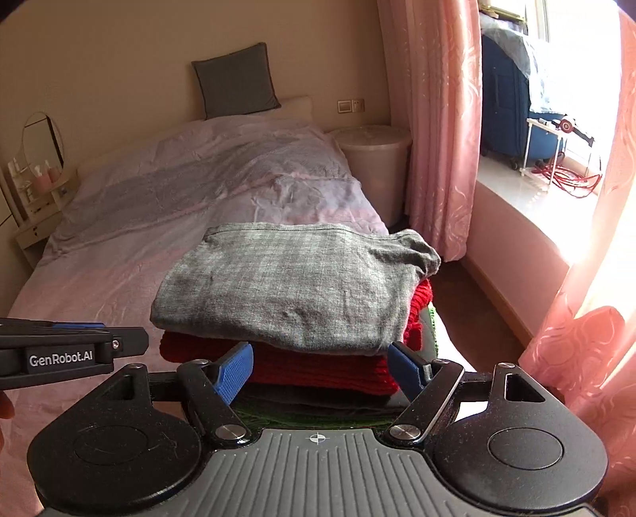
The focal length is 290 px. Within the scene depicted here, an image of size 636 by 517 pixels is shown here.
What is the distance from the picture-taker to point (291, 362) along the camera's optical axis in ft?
0.849

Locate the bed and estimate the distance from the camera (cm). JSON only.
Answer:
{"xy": [131, 238], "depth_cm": 92.7}

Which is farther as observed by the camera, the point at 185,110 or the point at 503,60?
the point at 185,110

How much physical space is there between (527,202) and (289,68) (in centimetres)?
137.4

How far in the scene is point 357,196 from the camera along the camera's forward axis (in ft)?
2.951

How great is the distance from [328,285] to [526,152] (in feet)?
4.407

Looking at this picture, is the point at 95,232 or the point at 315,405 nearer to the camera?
the point at 315,405

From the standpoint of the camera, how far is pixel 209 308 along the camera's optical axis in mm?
257

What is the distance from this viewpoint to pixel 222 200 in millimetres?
992

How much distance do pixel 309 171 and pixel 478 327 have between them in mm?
941

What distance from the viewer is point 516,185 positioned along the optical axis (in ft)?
3.345

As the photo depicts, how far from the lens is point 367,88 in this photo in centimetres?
152.1

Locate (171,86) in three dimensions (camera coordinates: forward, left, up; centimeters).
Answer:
(128.1, 82.0, 106.3)

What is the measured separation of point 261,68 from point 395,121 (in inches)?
32.90

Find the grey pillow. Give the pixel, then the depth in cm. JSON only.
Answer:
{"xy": [236, 81], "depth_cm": 129.1}

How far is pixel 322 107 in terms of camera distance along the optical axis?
1558 mm

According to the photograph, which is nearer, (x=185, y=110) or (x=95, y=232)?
(x=95, y=232)

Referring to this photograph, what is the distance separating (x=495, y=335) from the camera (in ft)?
3.541

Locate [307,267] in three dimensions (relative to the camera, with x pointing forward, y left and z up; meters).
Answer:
(0.296, 0.009, 0.008)
